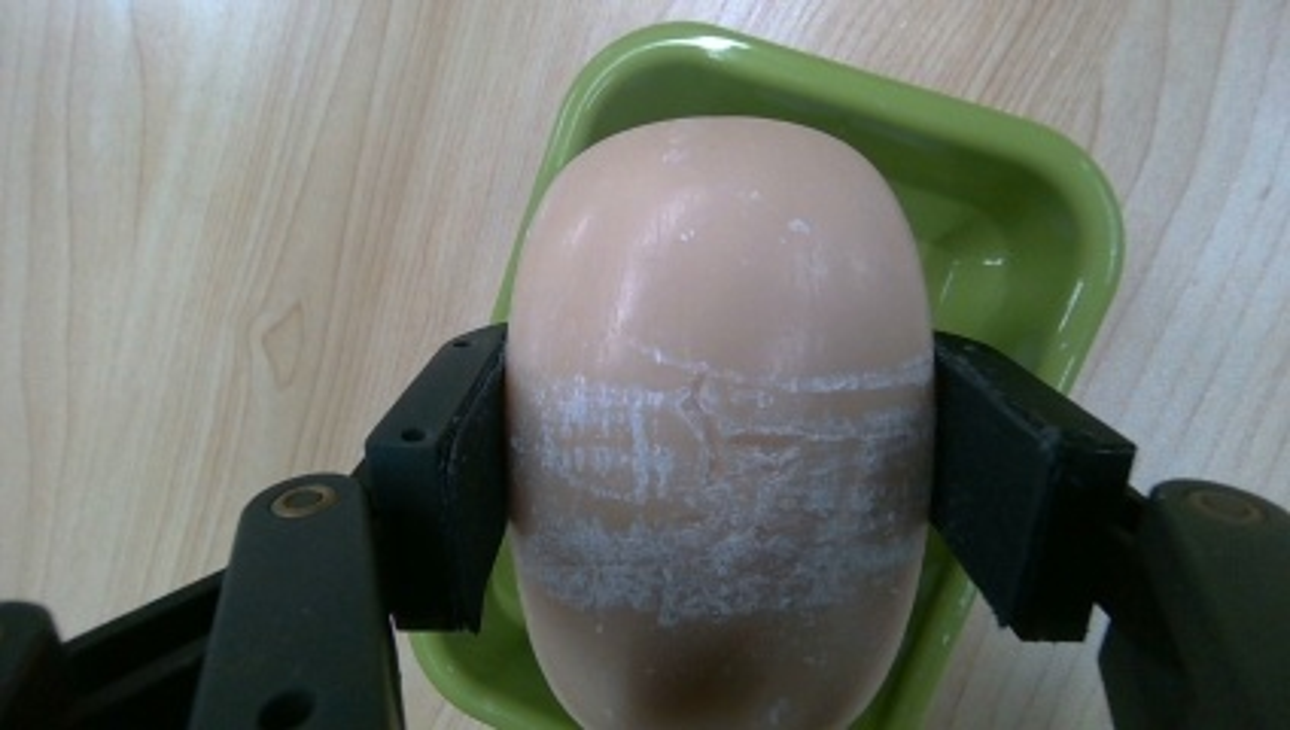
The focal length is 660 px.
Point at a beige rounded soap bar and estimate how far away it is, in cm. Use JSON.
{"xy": [719, 351], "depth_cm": 6.8}
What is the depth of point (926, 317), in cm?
7.9
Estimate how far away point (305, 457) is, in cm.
16.3
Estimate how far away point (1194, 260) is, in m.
0.127
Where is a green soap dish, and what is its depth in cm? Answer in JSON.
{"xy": [1005, 196], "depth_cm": 10.8}
